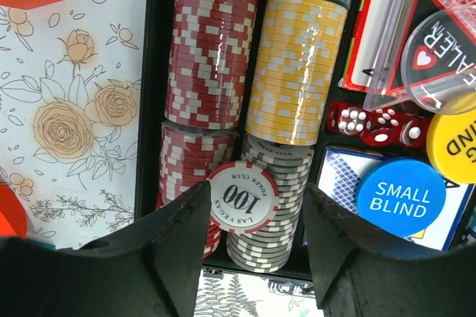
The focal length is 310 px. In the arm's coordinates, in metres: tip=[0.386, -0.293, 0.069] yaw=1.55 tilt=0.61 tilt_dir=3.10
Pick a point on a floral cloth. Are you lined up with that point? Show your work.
Floral cloth: pixel (48, 59)
Spot straight below the gripper: (254, 183)
Gap right in the image ≈ -0.127 m
Gap up in the image ≈ 0.060 m
Image right, in the arm's axes = (cos(yaw), sin(yaw)) = (cos(1.55), sin(1.55)) = (0.021, 1.000)
Image up, in the arm's axes = (-sin(yaw), cos(yaw)) = (-1.000, 0.021)
Move = gap right × image right + gap up × image up = -0.127 × (0.021, 1.000) + 0.060 × (-1.000, 0.021) = (-0.063, -0.126) m
Target = tip + move = (0.386, -0.293) + (-0.063, -0.126) = (0.323, -0.419) m
Distance to move = √((-0.063)² + (-0.126)²) = 0.141 m
Lined up (within 0.02 m)? 0.141 ≥ 0.02, so no
